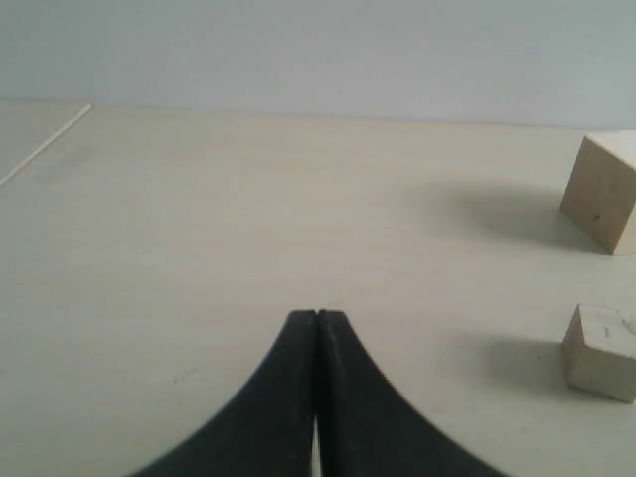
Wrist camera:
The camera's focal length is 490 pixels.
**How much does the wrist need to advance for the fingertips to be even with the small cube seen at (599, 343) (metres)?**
0.156

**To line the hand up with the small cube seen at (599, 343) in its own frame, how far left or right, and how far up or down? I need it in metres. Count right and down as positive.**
[+0.172, +0.108]

